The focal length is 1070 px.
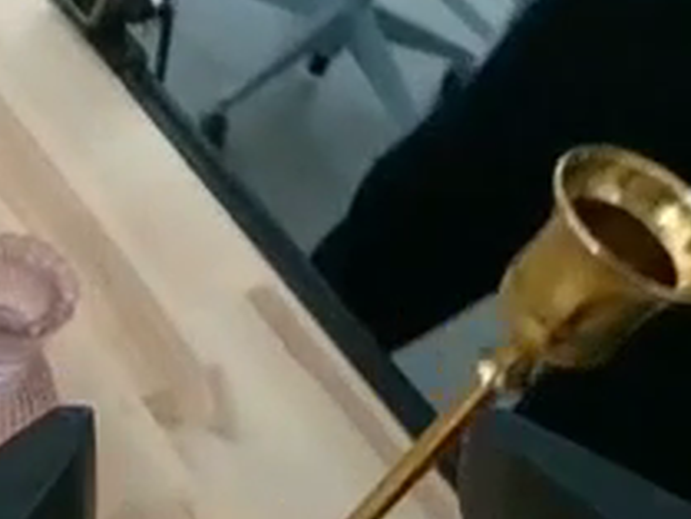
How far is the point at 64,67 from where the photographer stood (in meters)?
0.473

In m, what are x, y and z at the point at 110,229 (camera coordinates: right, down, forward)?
(-0.097, -0.012, 0.431)

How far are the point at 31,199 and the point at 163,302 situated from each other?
68 mm

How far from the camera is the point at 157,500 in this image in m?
0.372

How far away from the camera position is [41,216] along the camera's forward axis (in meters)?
0.418

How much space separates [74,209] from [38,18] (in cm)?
11.2

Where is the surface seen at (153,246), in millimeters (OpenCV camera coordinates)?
(-80, -5, 438)

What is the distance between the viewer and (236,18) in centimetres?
184.6

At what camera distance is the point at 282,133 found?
1.689m

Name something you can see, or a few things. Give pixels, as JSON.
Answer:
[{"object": "slender gold candlestick", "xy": [395, 484]}]

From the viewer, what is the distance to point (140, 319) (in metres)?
0.413

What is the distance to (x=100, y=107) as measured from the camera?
1.536 ft

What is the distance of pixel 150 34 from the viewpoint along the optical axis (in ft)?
1.684

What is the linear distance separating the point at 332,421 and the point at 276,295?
2.34 inches
